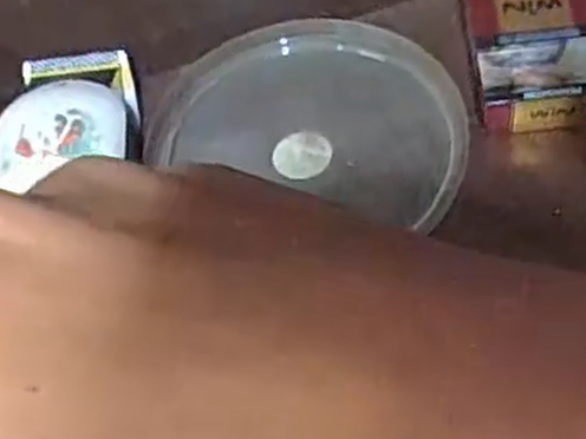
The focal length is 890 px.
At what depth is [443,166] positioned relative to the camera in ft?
1.223

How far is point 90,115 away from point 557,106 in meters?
0.189

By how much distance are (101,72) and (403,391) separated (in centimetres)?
33.5

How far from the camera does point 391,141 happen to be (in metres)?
0.381

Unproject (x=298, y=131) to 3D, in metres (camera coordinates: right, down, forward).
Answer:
(0.003, -0.038, 0.391)

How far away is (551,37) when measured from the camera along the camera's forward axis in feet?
1.228

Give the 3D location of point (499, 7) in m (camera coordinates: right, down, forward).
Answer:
(0.091, -0.094, 0.389)

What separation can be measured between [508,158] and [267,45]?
0.117 m

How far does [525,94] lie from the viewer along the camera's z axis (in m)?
0.361

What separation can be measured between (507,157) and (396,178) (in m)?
0.048

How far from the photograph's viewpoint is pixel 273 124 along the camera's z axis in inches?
15.47

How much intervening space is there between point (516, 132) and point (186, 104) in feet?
0.478

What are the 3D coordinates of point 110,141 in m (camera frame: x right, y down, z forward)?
(-0.070, -0.030, 0.359)

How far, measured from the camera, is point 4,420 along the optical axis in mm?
88

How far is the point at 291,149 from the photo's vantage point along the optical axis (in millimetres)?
390

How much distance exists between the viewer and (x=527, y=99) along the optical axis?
1.193 ft

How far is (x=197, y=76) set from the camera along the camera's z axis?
1.345 ft

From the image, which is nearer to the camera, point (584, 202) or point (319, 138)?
point (584, 202)

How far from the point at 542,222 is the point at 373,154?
7.9 centimetres
